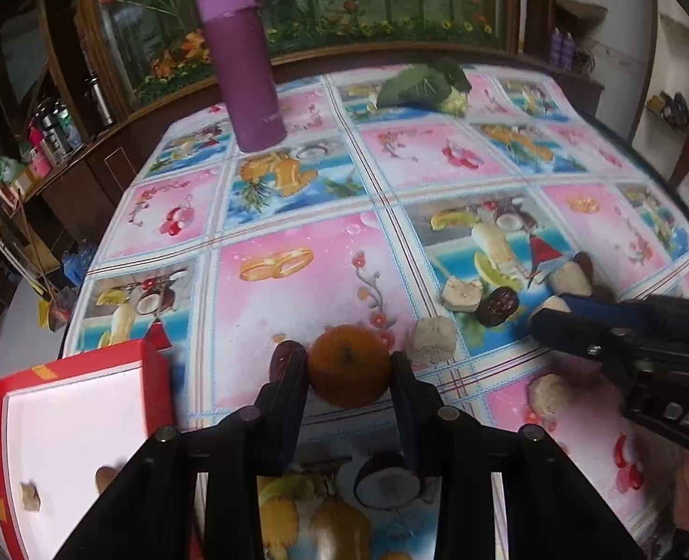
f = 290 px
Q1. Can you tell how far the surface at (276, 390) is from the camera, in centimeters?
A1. 9.1 centimeters

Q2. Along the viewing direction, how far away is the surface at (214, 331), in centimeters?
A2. 17.3 centimeters

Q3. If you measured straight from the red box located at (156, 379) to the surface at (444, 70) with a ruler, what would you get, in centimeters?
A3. 45.1 centimeters

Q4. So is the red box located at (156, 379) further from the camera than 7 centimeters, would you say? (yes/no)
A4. yes

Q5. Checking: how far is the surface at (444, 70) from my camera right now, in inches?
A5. 11.8 inches

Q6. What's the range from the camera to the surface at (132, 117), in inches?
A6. 33.4 inches

